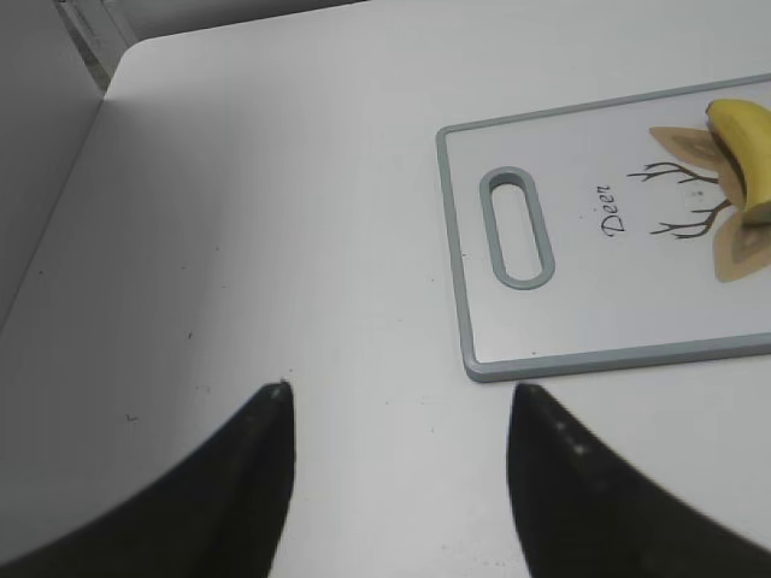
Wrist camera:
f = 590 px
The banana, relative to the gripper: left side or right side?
Right.
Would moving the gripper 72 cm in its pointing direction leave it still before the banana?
No.
